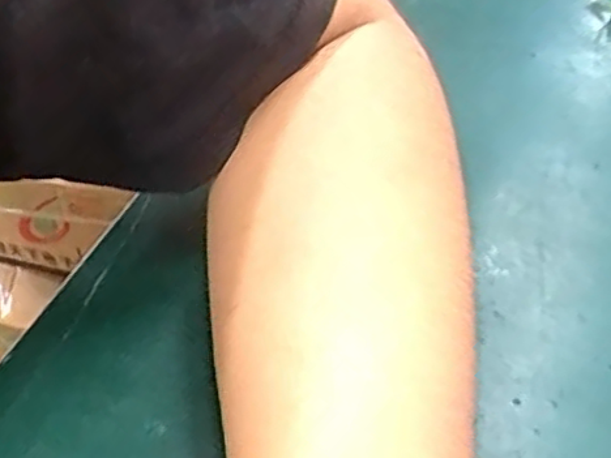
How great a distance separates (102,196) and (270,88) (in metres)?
0.36

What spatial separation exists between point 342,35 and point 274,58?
0.110 ft

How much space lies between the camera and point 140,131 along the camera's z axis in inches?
9.61

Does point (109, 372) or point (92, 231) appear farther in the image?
point (92, 231)

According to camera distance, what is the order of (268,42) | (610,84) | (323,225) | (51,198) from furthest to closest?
(51,198) → (610,84) → (268,42) → (323,225)

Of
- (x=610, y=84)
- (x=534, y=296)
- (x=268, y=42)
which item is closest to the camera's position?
(x=268, y=42)

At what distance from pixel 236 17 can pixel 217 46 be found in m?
0.01

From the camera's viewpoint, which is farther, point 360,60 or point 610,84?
point 610,84

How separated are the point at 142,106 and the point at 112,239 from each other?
85mm

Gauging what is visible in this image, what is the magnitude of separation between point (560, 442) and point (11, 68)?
0.656 feet

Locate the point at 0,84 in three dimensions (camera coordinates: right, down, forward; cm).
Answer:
(-9.1, -4.3, 22.5)

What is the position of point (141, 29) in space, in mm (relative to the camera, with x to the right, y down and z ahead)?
(-47, -57, 220)

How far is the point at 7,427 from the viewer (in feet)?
0.81

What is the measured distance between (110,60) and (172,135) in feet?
0.11

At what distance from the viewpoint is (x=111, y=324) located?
0.28 meters

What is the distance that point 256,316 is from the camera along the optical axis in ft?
0.70

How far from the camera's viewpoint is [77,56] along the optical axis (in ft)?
0.72

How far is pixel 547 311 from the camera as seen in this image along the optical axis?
0.29m

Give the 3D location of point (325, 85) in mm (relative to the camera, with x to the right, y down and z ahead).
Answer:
(6, -47, 260)

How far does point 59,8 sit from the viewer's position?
0.687 ft

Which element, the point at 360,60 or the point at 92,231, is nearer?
the point at 360,60

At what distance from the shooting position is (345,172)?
23.8cm

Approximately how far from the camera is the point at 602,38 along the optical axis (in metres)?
0.44
